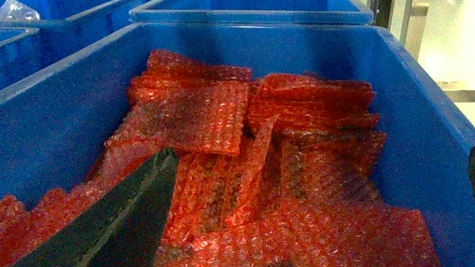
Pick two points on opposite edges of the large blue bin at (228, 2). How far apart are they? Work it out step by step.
Physical size ≈ 34.6 cm
Endpoints: (150, 2), (359, 2)
Apparent size = 359 - 150 = 209 px
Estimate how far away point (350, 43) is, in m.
0.50
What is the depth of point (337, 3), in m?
0.77
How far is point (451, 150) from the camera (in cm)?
23.5
